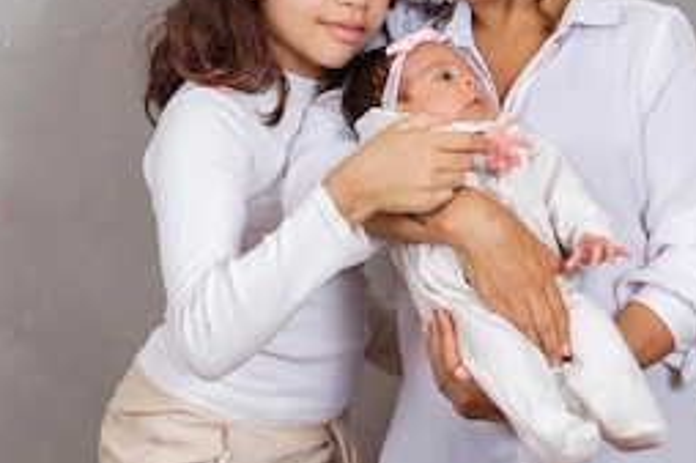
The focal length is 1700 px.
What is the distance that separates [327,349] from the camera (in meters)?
2.25

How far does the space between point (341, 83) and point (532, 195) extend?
0.40 m

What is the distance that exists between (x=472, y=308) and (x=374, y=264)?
991mm

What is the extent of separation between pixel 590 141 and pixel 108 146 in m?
1.03

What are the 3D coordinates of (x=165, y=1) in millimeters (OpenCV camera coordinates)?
(-301, -381, 2808)

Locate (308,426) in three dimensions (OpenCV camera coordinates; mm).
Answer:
(-52, 255, 2265)

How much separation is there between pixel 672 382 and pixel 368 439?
987mm

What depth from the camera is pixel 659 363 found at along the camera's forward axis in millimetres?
2119

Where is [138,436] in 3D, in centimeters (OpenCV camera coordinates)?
(-27, 27, 226)

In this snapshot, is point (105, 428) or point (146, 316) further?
point (146, 316)

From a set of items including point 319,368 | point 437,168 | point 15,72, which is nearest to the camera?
point 437,168

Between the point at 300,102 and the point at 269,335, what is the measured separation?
0.41 m

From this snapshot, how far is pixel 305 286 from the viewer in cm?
189

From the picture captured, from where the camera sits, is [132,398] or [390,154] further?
[132,398]

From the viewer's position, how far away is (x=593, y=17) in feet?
6.90

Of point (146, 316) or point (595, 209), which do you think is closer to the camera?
point (595, 209)

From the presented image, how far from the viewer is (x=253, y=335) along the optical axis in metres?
1.91

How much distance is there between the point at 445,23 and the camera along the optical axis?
224cm

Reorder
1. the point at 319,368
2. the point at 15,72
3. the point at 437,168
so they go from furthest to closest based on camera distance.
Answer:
1. the point at 15,72
2. the point at 319,368
3. the point at 437,168

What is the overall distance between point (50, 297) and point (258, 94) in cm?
87

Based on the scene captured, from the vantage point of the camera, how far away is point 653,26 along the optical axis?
82.7 inches

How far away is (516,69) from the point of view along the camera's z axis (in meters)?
2.18

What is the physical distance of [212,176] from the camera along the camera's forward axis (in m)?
2.00
